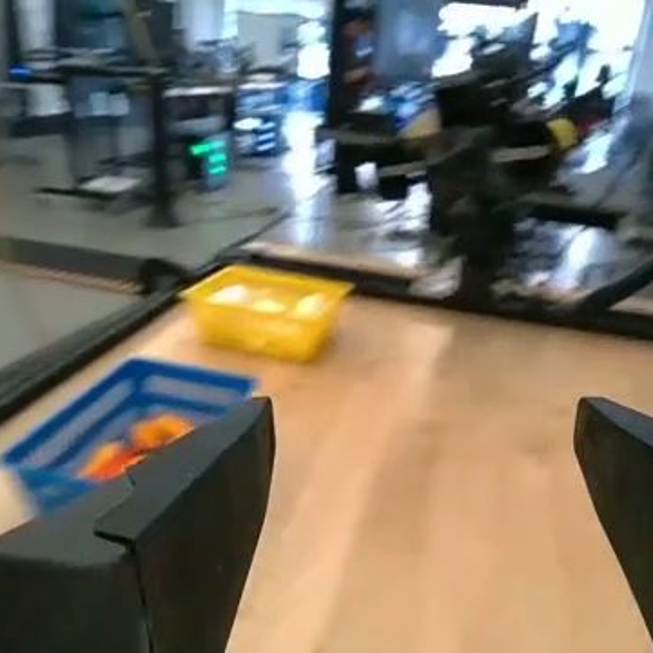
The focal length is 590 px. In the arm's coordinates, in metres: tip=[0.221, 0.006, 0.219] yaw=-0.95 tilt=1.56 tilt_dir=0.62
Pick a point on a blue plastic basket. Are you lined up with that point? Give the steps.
Blue plastic basket: at (147, 389)
Going straight down, the gripper lands: below the picture
Gap right in the picture ≈ -0.175 m
Gap up in the picture ≈ 0.334 m
Picture right, in the arm's axes = (cos(yaw), sin(yaw)) = (cos(-0.95), sin(-0.95)) = (0.582, -0.813)
Picture up, in the arm's axes = (-sin(yaw), cos(yaw)) = (0.813, 0.582)
Move = gap right · picture right + gap up · picture up = -0.175 · (0.582, -0.813) + 0.334 · (0.813, 0.582) = (0.170, 0.337) m
Goal = tip + move = (0.221, 0.006) + (0.170, 0.337) = (0.391, 0.343) m
Distance to move = √(0.170² + 0.337²) = 0.377 m
Lined up (within 0.02 m)? 0.377 ≥ 0.02, so no
